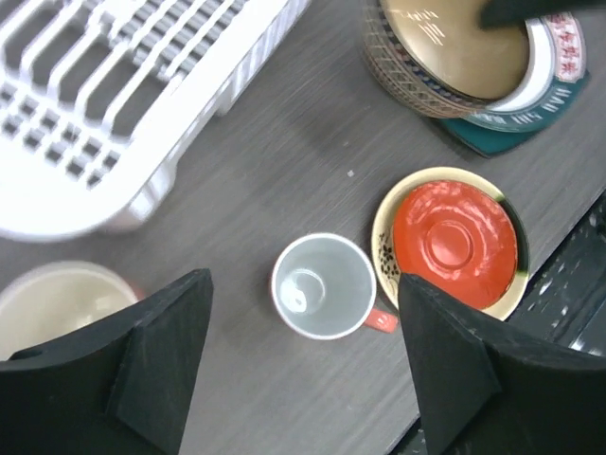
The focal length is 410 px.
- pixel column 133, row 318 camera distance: 9.6 centimetres
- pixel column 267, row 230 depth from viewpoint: 35.4 centimetres
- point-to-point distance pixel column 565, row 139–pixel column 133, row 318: 47.2 centimetres
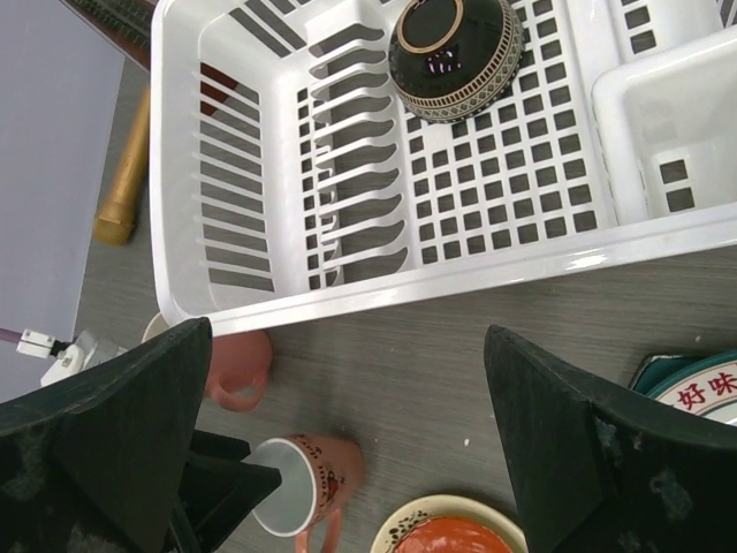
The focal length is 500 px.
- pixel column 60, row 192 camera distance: 74.2 centimetres
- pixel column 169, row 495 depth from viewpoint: 11.7 centimetres
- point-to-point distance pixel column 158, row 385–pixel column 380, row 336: 33.6 centimetres
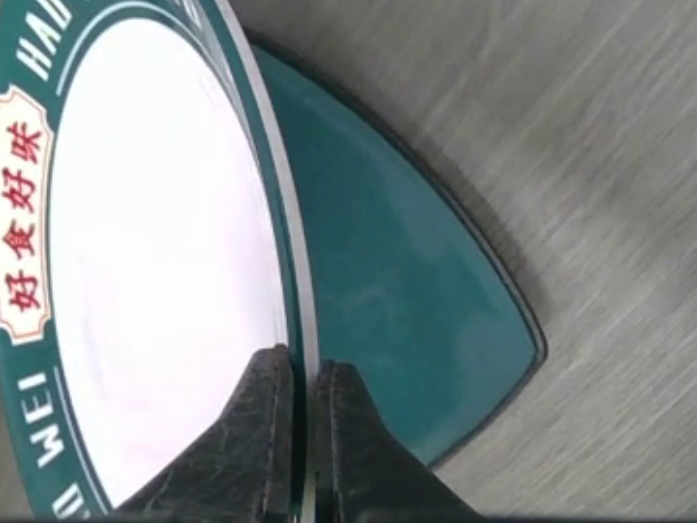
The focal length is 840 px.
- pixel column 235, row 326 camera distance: 19.9 centimetres
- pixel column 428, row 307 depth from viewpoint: 30.5 centimetres
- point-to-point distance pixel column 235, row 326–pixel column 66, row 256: 9.7 centimetres
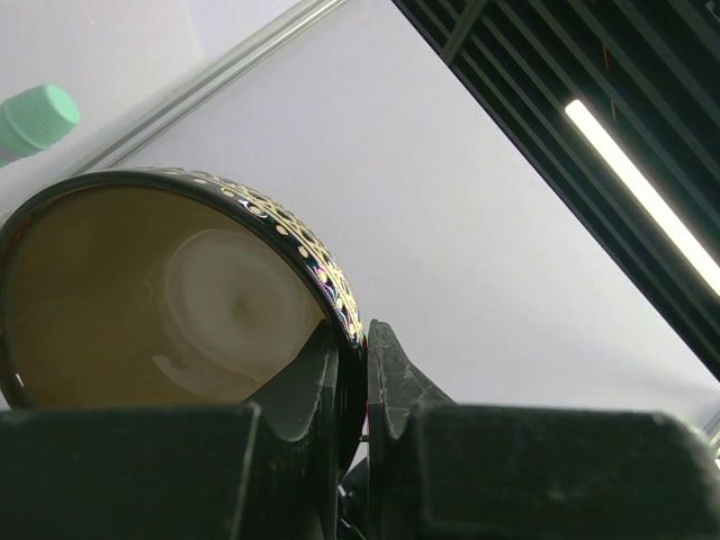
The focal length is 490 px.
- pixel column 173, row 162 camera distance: 77.1 centimetres
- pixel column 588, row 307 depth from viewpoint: 84.5 centimetres
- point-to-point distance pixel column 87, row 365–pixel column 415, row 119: 75.8 centimetres
